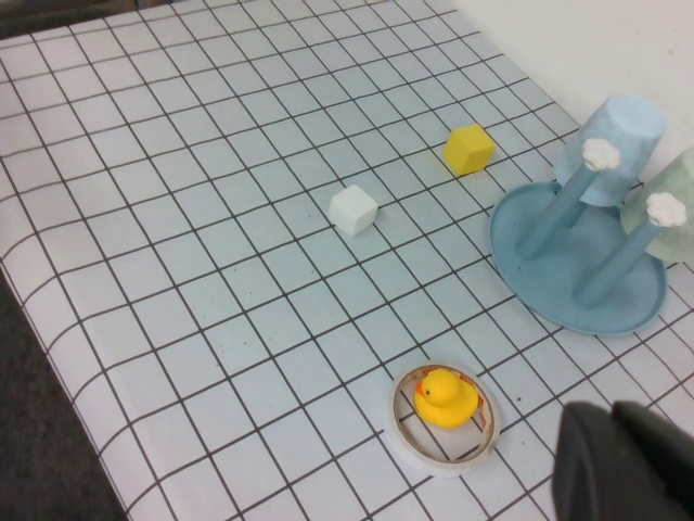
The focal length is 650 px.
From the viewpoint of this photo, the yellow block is 66 centimetres away.
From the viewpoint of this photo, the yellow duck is 50 centimetres away.
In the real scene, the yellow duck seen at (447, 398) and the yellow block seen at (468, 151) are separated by 28 centimetres, point to point.
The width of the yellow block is 5 centimetres.
